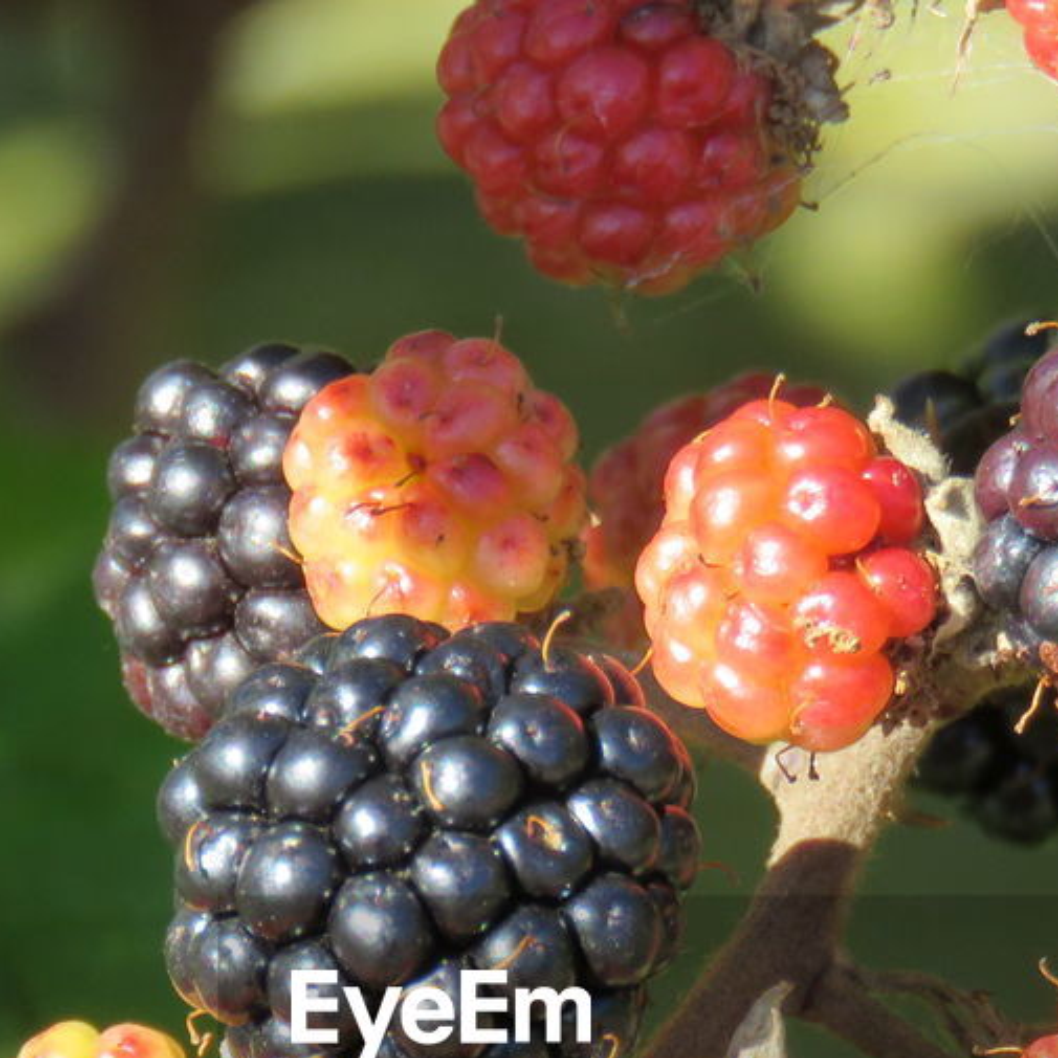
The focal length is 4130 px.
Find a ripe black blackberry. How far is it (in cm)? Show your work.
Position in the image: (426, 855)
Endpoints: (168, 954), (688, 765)
Span in the image = √((688 - 168)² + (954 - 765)²) = 553 px
True span ≈ 1.9 cm
Distance from the camera = focal length × true span / span in the image = 4130 × 1.9 / 553 = 14.2 cm
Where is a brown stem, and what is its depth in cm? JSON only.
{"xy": [847, 784], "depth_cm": 15.2}
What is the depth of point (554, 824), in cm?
13.9
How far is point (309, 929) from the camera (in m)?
0.139
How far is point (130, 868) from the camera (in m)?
0.184
